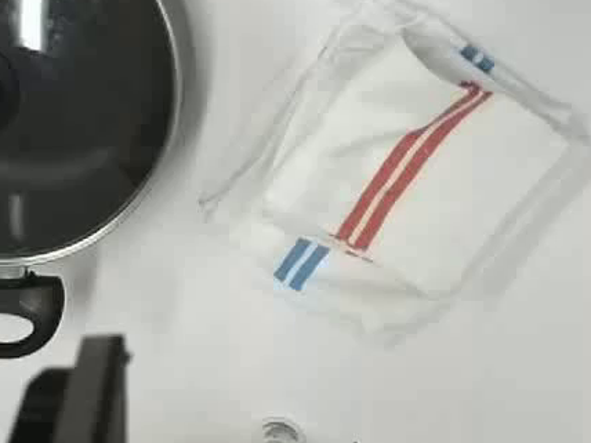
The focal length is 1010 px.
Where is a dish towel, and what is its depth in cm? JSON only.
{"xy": [419, 164], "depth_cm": 67.6}
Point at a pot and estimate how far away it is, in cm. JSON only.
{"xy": [50, 93], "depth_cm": 70.0}
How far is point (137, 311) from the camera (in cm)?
79.5
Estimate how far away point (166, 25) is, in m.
0.604
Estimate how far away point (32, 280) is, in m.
0.719
